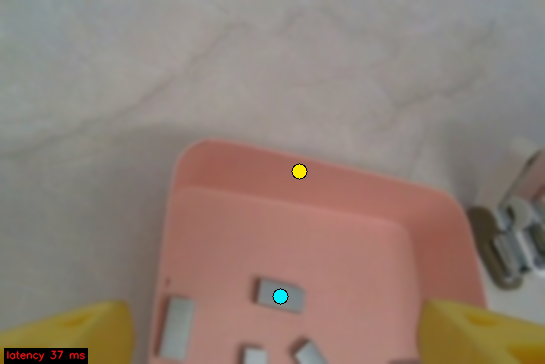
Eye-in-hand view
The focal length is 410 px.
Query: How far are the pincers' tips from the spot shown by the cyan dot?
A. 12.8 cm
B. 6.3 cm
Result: A. 12.8 cm
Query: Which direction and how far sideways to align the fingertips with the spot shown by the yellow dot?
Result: right 1.4 cm
